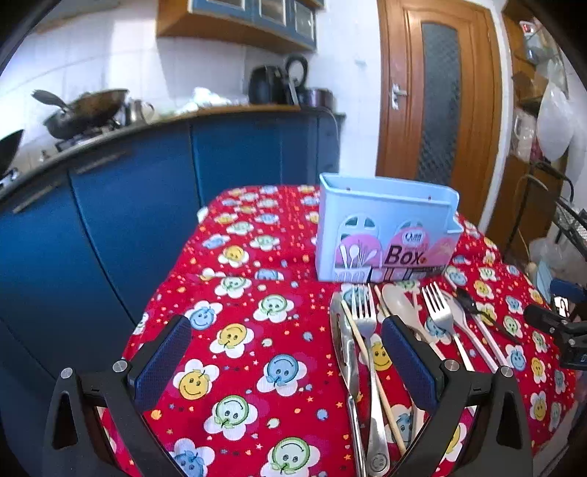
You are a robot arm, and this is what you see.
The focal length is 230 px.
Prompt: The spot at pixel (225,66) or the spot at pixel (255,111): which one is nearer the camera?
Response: spot at pixel (255,111)

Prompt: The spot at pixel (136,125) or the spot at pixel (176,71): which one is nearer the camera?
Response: spot at pixel (136,125)

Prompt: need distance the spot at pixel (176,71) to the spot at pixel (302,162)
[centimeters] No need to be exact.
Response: 88

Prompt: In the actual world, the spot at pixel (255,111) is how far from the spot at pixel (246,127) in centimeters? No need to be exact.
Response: 9

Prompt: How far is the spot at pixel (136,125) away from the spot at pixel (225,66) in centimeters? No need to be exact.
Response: 100

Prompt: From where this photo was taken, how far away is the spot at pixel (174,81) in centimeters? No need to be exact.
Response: 82

